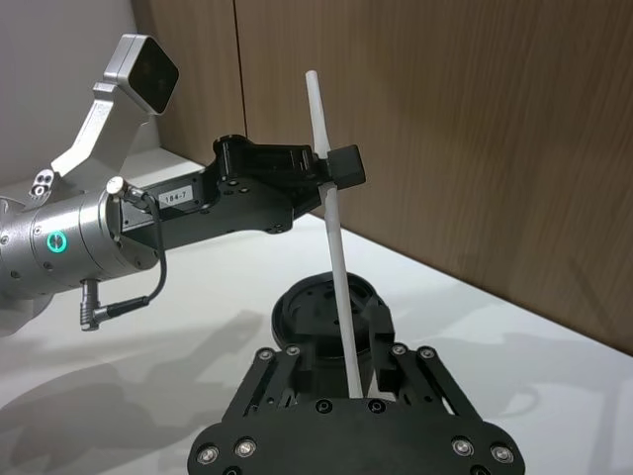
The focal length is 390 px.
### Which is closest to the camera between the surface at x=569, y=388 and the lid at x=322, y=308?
Comparing the surface at x=569, y=388 and the lid at x=322, y=308, the smaller distance from the camera belongs to the lid at x=322, y=308.

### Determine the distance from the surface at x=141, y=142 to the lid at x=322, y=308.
Taking depth into account, the surface at x=141, y=142 and the lid at x=322, y=308 are 0.800 metres apart.

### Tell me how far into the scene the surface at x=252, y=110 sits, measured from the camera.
The surface at x=252, y=110 is at a depth of 0.646 metres.

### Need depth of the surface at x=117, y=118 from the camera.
From the viewpoint of this photo, the surface at x=117, y=118 is 0.260 metres away.

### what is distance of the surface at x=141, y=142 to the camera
The distance from the camera to the surface at x=141, y=142 is 0.910 metres.

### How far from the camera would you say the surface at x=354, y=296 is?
From the lens, the surface at x=354, y=296 is about 0.298 metres away.

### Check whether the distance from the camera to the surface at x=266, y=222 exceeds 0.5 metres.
No.

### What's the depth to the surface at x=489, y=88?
The camera is separated from the surface at x=489, y=88 by 0.379 metres.

